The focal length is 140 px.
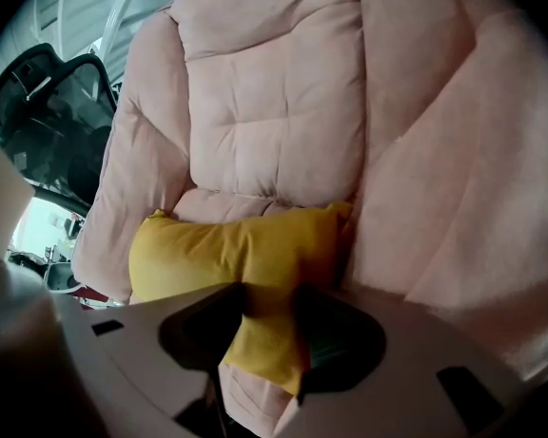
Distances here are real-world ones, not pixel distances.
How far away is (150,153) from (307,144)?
309 mm

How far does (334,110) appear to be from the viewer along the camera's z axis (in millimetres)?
140

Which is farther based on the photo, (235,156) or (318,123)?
(235,156)

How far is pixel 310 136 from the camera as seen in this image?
6.83 inches

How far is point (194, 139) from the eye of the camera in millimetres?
269

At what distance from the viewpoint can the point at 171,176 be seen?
27.0 centimetres

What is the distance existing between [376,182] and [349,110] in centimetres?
9.2

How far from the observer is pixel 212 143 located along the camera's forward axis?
0.259 m

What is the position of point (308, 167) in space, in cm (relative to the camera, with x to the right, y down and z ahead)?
(4.9, -7.2, 19.1)

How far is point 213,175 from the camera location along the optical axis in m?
0.288

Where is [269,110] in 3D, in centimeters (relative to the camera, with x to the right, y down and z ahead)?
(-0.7, -17.5, 19.8)

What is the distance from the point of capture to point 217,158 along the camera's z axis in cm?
26.9

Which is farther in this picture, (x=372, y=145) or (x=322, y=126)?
(x=322, y=126)

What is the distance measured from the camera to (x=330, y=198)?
0.610 feet

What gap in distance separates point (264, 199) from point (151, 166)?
0.248 meters

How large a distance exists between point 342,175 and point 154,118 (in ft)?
1.269
